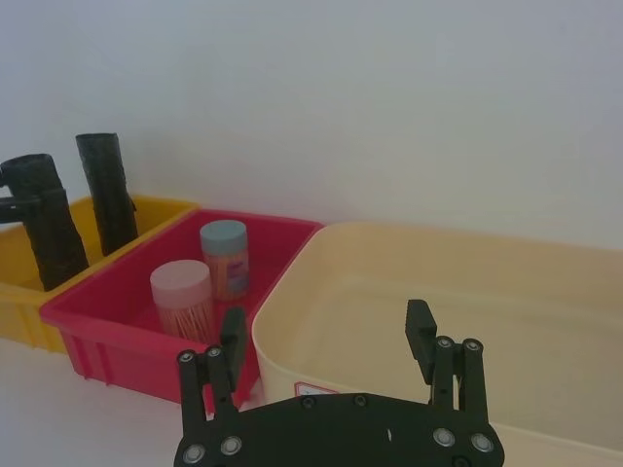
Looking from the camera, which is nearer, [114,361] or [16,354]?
[114,361]

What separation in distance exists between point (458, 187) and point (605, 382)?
21.4cm

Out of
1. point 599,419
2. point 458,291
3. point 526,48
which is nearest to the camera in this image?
point 599,419

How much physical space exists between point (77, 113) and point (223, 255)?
33.2 centimetres

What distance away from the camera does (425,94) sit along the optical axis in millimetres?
379

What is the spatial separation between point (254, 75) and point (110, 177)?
0.21 m

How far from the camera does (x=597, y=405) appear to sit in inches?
11.43

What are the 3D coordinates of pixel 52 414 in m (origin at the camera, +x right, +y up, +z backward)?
(-0.201, -0.140, -0.292)

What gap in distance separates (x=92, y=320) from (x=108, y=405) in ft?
0.23

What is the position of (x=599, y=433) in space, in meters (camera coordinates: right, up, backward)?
(0.204, -0.143, -0.271)

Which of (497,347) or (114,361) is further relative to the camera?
(497,347)

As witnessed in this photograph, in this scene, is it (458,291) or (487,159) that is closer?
(487,159)

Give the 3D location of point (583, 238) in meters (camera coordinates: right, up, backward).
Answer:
(0.275, -0.005, -0.385)

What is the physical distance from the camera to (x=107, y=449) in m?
0.27

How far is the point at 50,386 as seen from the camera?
0.32 metres

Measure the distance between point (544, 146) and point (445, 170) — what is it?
0.304ft

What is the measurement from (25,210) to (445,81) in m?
0.41

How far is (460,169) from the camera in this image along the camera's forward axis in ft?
1.31

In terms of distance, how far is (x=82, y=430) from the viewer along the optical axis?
280 mm

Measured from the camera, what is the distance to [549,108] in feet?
1.12

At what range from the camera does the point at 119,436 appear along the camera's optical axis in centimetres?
27.7

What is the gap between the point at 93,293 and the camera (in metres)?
0.34

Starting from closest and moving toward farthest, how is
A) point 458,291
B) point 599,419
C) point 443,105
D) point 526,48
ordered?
point 599,419, point 526,48, point 443,105, point 458,291
